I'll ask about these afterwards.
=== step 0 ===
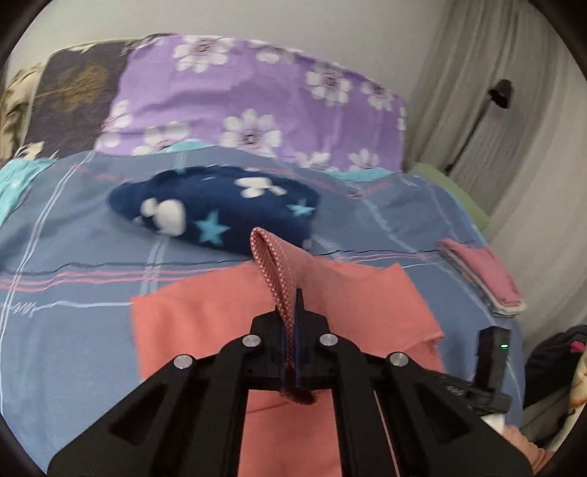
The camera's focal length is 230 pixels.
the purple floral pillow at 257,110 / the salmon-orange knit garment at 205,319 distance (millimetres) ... 831
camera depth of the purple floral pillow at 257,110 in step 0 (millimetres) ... 792
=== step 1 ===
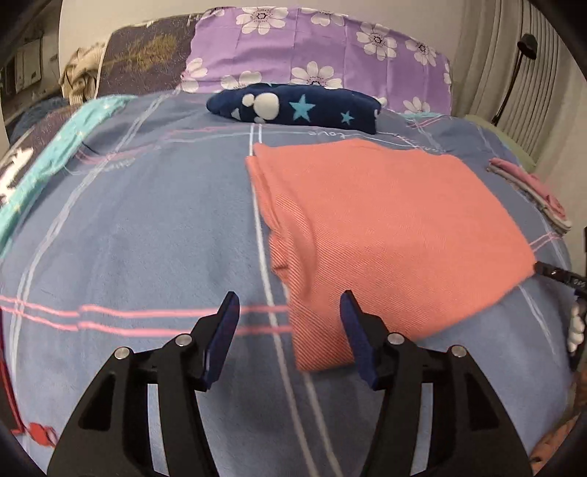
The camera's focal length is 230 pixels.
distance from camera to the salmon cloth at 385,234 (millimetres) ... 175
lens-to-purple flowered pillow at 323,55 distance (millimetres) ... 777
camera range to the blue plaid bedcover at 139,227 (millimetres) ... 174
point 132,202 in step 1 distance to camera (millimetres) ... 201
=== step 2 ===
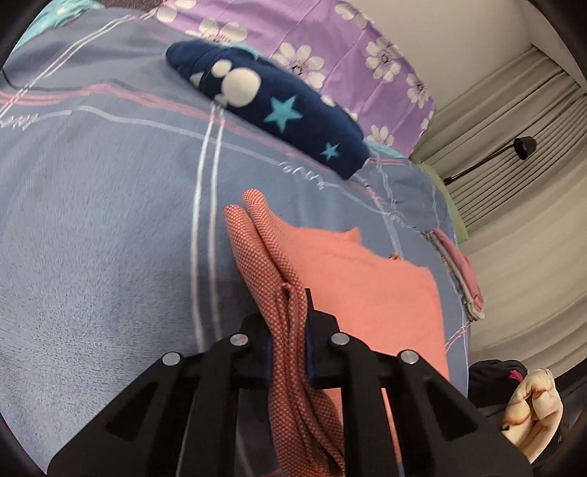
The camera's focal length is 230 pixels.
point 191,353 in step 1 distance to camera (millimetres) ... 70
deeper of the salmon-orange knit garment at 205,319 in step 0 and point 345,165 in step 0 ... point 345,165 in step 0
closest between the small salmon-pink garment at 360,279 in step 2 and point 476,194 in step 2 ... small salmon-pink garment at 360,279 in step 2
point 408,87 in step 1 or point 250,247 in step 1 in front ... point 250,247 in step 1
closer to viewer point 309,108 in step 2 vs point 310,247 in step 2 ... point 310,247 in step 2
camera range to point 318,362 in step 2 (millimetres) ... 68
